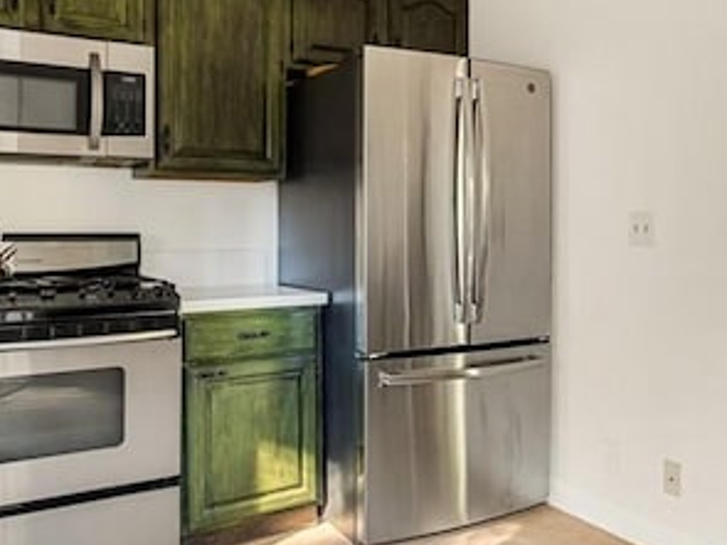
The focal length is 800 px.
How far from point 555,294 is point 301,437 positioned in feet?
3.82

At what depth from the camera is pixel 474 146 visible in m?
3.02

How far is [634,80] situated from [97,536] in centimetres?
241

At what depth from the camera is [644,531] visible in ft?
9.35

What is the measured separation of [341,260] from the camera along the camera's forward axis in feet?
10.1

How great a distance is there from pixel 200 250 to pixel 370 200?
0.99m

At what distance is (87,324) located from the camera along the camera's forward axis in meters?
2.68

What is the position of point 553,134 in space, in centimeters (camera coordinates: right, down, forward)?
(79, -58, 322)

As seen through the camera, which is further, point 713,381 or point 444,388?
point 444,388

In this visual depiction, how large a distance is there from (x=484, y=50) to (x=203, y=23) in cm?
128

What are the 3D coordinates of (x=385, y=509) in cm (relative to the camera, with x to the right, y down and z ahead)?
(9, 85, 299)

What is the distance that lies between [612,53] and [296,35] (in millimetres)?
1332

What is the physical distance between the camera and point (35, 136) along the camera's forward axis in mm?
2948

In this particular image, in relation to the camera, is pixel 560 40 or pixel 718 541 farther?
pixel 560 40

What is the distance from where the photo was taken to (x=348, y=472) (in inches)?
121

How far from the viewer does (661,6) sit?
8.76ft

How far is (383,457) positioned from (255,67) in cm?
164

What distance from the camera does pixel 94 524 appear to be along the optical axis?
274 cm

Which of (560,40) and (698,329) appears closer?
(698,329)

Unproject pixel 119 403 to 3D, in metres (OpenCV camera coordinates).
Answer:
(-0.79, 0.42, 2.78)

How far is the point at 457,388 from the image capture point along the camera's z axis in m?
3.07
